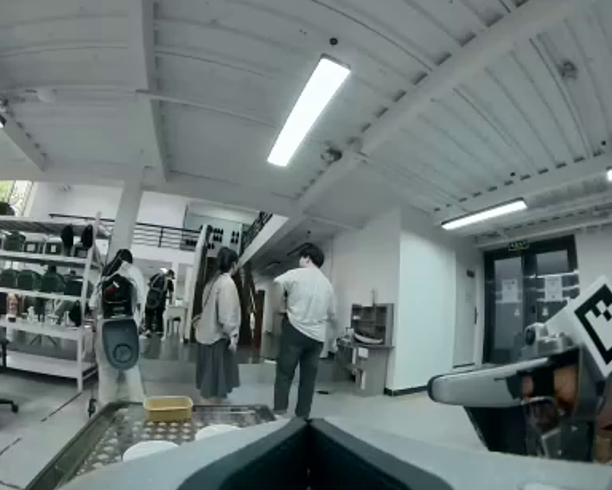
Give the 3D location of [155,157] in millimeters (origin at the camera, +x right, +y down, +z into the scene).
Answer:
(-1720, -1085, 2558)

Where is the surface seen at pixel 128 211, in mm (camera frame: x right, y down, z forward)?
(-2312, -534, 2803)

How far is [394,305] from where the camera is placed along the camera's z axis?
3.250m

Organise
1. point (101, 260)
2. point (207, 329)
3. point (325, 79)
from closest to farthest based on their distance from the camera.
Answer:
point (325, 79) < point (207, 329) < point (101, 260)

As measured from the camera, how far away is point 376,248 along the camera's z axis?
3.925 metres

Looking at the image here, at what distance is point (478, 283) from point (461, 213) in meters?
1.791

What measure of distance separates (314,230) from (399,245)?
2053mm

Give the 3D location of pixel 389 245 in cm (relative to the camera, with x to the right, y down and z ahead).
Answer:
(130.0, -2.7, 367.9)

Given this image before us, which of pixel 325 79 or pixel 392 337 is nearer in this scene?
pixel 325 79

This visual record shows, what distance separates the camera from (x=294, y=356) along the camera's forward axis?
2.027 m

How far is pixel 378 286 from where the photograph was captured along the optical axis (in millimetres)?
3643

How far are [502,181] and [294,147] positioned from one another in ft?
8.645

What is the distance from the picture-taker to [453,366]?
342.8 cm

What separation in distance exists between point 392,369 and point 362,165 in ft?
8.901

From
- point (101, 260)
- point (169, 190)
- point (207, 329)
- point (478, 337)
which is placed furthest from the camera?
point (478, 337)

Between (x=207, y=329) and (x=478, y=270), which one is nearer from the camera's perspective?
(x=207, y=329)

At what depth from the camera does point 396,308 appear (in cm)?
320.4

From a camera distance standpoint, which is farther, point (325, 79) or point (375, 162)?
point (375, 162)

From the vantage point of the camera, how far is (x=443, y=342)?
3.420 metres

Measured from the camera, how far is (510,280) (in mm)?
3961

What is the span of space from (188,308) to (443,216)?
527.4 cm

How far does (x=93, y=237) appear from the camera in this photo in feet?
7.066

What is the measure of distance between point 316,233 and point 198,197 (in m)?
2.676
